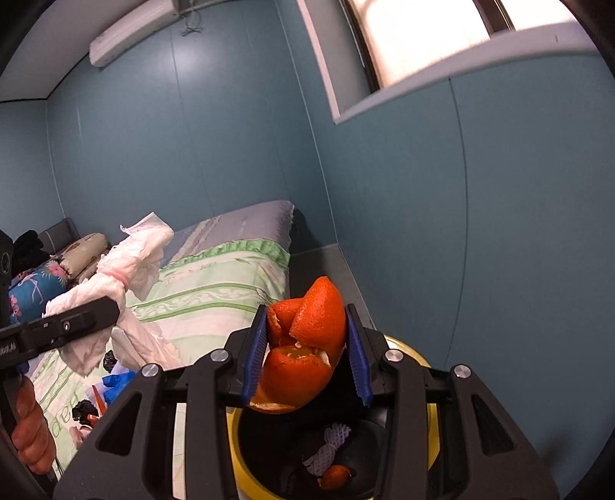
Find the real distance, not the image one, between point (212,216) and point (407,137). Answer in m. Roughly is fine. Roughly 1.6 metres.
Find the real distance, not the image one, between point (298,97) and point (379,380). Answer in m. Roughly is fine. Roughly 1.7 metres.
Find the real distance, not the image one, between point (349,334) and point (200,175). Answer in m. Roughly is fine. Roughly 1.8 metres.
Guess how far point (298,97) is from the lens. Answer in m. Roughly is fine. Roughly 1.4 metres.
Is point (349,334) nearer to the camera than point (379,380), or the other way round? Point (379,380).
Point (241,62) is how far from the camera? Answer in m. Roughly is fine. Roughly 1.2 metres.
So which is further, point (200,175) or point (407,137)? Point (200,175).
Is point (212,216) in excess of 1 metre from the lens? (yes/no) Yes.
